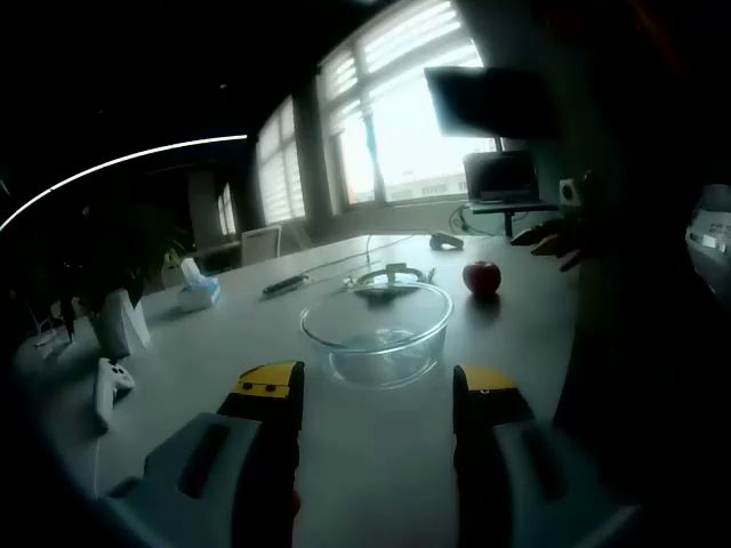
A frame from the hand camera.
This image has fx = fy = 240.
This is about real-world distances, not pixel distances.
Quick check: how far is the spot at pixel column 225, row 255 from the spot at pixel column 378, row 265?
344.3cm
From the camera, how far is the spot at pixel column 250, row 351?
31.2cm
Guess how far the spot at pixel column 538, row 183 is from the lens.
98.1cm
Camera-to-spot at pixel column 399, row 365 range?
24.7cm
